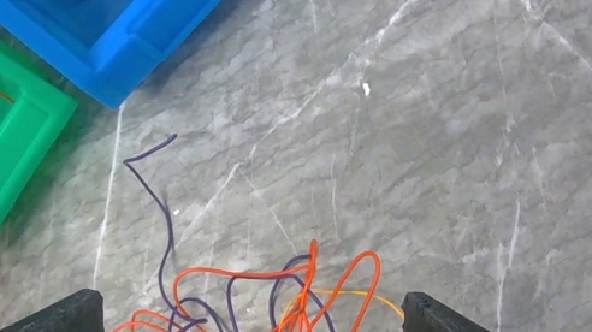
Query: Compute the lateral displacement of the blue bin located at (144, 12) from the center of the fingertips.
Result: Approximately 6.0 cm to the left.
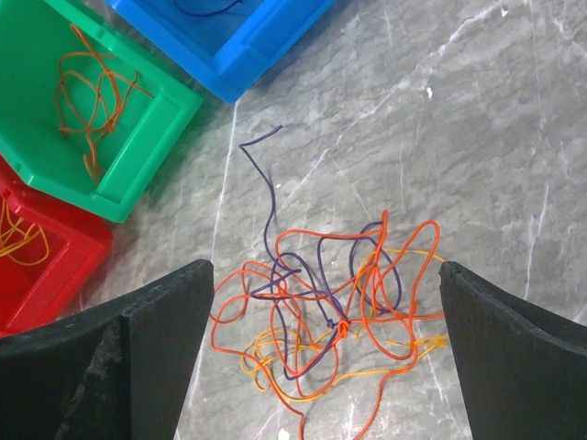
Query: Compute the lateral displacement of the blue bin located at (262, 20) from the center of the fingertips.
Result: Approximately 4.6 cm to the left.
